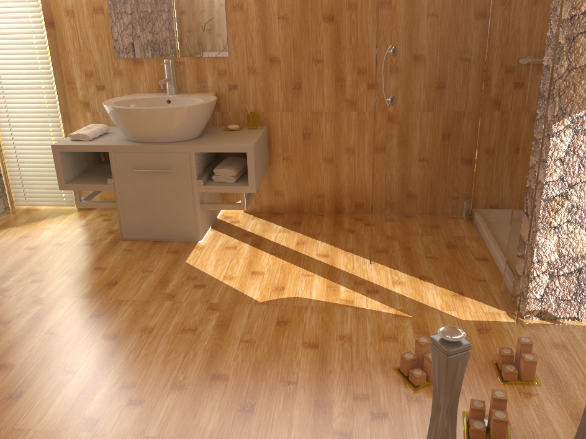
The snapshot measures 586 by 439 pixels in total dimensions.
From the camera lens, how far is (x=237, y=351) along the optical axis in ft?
7.13

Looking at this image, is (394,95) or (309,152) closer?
(394,95)

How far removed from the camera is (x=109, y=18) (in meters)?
3.25

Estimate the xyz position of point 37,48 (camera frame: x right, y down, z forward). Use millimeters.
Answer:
(-1558, -1047, 3359)

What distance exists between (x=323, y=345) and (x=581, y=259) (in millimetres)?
1076

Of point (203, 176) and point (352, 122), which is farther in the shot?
point (352, 122)

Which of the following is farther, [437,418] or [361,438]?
[361,438]

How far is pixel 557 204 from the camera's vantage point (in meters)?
2.10

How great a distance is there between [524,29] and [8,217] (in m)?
3.37

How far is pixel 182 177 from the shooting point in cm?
304

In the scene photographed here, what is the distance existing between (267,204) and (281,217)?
0.15 m

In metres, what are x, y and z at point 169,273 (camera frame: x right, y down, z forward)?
(-0.63, 0.28, 2.81)

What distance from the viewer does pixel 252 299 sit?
100 inches

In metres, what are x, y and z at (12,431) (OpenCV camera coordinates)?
(-0.91, 0.69, 1.79)

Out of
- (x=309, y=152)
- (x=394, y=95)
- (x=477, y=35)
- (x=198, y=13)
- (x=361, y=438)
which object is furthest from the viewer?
(x=309, y=152)

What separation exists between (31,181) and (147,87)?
42.7 inches

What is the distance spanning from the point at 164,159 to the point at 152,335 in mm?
1090

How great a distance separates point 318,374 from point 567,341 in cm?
101

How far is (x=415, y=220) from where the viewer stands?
9.80 ft

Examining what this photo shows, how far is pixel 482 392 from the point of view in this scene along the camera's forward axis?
1908 millimetres

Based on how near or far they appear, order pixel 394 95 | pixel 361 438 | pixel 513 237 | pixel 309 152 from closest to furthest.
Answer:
pixel 361 438, pixel 513 237, pixel 394 95, pixel 309 152

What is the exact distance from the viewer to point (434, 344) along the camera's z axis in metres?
1.42

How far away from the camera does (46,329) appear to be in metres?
2.35
